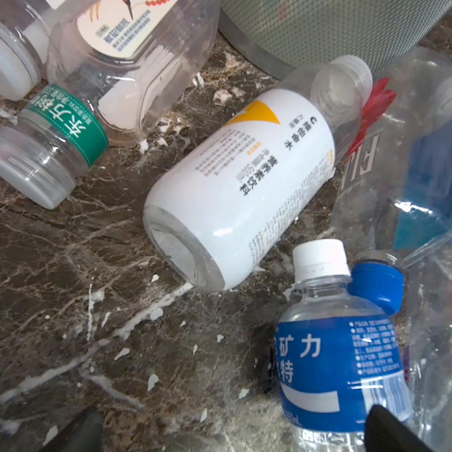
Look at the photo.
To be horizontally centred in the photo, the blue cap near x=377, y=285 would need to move left.
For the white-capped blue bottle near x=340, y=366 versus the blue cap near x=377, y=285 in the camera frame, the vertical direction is down.
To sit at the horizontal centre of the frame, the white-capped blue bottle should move left.
